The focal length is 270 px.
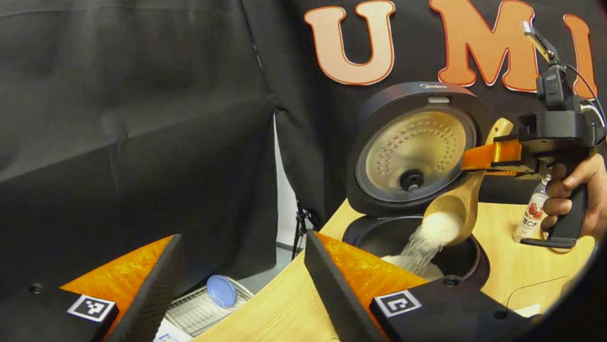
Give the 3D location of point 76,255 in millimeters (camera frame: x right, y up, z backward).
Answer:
(-492, -261, -405)

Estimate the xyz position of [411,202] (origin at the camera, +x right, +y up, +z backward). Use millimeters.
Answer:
(202, -72, -453)

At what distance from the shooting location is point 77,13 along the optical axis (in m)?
0.31

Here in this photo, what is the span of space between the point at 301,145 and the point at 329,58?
0.44 metres

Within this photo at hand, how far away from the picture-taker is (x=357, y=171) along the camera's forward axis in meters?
0.41

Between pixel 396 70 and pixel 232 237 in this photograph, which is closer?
pixel 396 70

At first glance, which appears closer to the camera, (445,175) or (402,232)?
(445,175)

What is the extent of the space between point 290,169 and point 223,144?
43.4 centimetres

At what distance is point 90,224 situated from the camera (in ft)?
1.42

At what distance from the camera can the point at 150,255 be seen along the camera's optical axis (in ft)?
0.37

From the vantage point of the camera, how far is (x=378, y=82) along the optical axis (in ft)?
2.57

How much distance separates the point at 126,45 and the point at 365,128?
578 millimetres

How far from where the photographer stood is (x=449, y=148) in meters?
0.37

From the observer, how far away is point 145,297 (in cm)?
7.9

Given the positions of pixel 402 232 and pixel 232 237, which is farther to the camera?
pixel 232 237

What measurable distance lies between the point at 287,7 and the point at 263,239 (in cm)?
124.3

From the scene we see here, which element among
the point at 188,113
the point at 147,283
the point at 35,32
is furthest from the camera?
the point at 188,113

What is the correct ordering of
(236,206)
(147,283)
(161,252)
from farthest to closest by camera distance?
(236,206)
(161,252)
(147,283)

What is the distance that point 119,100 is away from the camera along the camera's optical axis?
45.9 cm

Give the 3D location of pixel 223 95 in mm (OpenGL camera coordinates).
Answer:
(-256, 274, -779)

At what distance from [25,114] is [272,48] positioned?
88.5cm

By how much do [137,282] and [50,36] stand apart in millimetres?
599

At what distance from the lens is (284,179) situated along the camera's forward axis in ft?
4.00
